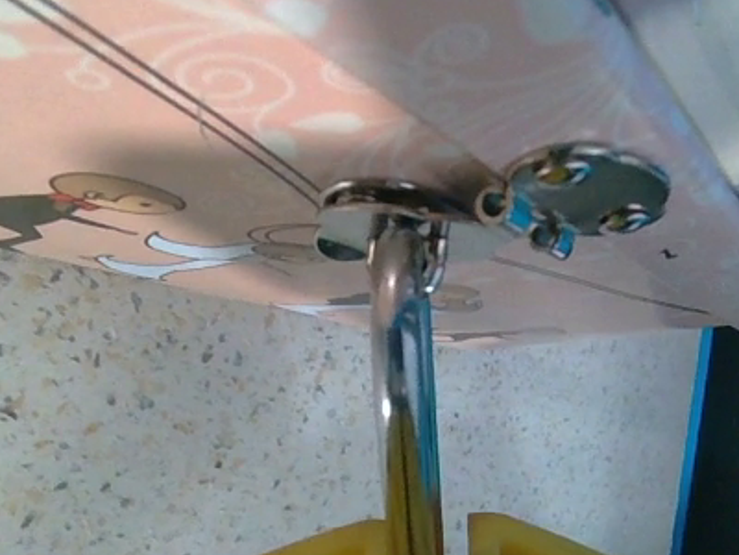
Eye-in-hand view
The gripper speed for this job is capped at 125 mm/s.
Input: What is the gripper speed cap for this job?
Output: 125 mm/s
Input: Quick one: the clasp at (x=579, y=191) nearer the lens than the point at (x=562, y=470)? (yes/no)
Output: Yes.
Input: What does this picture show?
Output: It shows a close view of a metal latch on a pink decorated box, with a gripper just below it.
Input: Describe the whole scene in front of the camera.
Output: A pink box or case with pale swirls and cartoon figures sits on a pale speckled surface. A shiny metal latch is fixed to it, with a curved metal bar reaching down toward the bottom of the view. Two yellow gripper tips show at the bottom edge.
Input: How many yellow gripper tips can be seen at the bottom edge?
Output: There are two yellow gripper tips.
